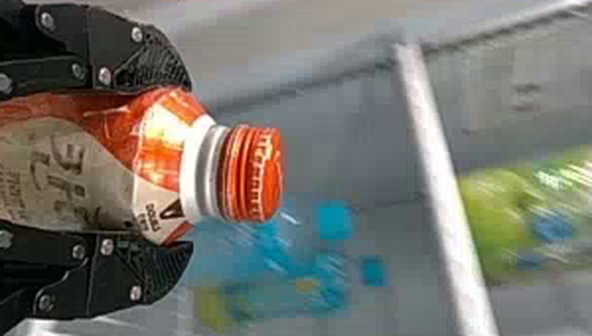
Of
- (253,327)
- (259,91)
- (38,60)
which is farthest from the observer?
(253,327)

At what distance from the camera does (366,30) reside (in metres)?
0.308

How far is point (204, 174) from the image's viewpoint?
16.8cm

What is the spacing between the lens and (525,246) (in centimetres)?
25.0

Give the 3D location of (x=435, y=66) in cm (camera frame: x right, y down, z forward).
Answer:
(11.6, -8.5, 34.7)

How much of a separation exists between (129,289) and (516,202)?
0.703 feet

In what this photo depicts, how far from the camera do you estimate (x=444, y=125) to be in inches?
16.94

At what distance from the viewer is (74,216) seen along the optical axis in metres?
0.164

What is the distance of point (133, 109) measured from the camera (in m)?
0.159

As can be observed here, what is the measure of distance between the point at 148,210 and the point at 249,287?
1.020 feet

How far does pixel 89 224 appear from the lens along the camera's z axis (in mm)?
164

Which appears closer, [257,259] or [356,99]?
[257,259]

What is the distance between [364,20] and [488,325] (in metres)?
0.210

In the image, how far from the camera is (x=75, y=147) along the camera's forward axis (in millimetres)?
160

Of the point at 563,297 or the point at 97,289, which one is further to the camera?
the point at 563,297

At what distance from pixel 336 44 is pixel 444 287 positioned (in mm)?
378

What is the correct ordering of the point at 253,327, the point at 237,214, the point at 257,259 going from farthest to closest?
the point at 253,327
the point at 257,259
the point at 237,214

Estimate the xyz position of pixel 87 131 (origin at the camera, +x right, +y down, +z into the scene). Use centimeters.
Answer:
(-7.5, -1.3, 16.0)

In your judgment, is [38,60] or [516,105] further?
[516,105]

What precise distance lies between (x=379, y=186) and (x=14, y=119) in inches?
17.53

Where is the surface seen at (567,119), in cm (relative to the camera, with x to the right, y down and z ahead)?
(28.4, -5.1, 42.7)

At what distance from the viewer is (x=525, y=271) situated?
37.0cm

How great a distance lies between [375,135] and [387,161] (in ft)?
0.191
